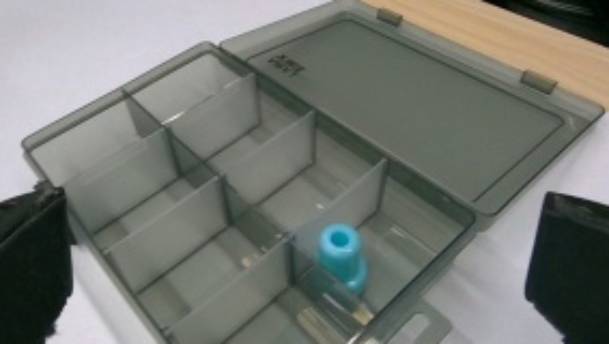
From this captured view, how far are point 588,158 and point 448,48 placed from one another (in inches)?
4.47

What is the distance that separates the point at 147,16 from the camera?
0.397m

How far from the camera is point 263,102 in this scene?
28.8 cm

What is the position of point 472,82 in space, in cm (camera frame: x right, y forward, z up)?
(10.7, 31.5, 5.8)

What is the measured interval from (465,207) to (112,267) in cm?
15.2

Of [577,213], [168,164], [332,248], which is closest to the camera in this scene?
[577,213]

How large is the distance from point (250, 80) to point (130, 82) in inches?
2.81

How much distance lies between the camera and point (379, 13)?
1.204 feet

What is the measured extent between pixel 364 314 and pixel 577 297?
108mm

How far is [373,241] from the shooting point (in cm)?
24.5

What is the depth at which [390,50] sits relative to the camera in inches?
13.46

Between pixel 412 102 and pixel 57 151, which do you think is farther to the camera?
pixel 412 102

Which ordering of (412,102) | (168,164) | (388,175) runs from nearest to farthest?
(388,175) → (168,164) → (412,102)

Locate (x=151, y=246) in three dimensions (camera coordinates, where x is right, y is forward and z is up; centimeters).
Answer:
(-7.2, 21.3, -3.5)

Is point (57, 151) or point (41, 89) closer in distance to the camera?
point (57, 151)

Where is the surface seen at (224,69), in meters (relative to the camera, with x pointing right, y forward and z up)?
(-0.050, 0.290, 0.064)

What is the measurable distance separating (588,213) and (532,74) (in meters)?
0.259

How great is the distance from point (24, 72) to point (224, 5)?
0.176 metres

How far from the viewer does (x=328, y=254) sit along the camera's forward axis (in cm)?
20.0

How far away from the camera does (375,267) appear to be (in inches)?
9.27

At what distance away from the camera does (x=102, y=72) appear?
0.348 m

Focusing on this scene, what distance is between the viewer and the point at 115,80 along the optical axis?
1.118 feet

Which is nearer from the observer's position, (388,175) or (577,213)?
(577,213)
